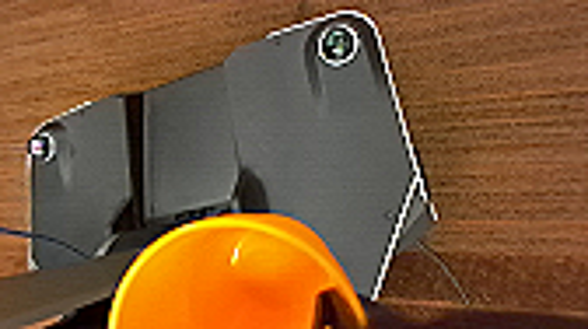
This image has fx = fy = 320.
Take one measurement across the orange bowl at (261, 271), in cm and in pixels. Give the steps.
Actual size ≈ 7.3 cm
Opposite edges: (127, 271), (341, 271)
Apparent size = 341 - 127 = 214 px
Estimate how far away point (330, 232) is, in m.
0.397
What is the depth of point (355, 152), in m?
0.406
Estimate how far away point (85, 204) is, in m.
0.522
